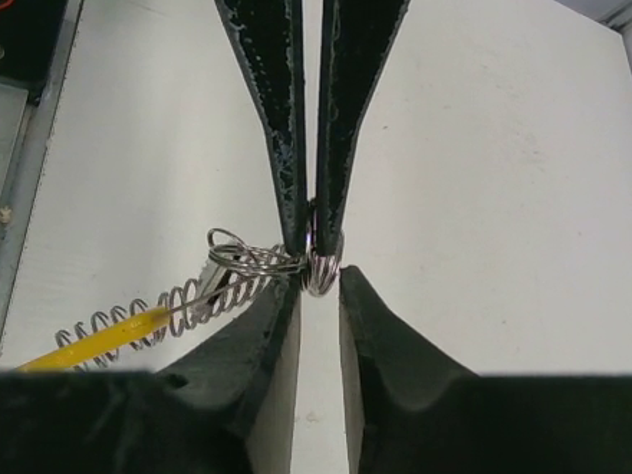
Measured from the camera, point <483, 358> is 19.1 inches away.
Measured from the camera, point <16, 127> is 14.6 inches away.
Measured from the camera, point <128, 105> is 16.1 inches away.
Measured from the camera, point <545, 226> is 22.7 inches away.
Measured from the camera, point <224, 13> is 4.1 inches away.
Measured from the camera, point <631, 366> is 22.5 inches away.
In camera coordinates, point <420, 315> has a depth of 18.5 inches.
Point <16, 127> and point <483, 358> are 15.9 inches apart.
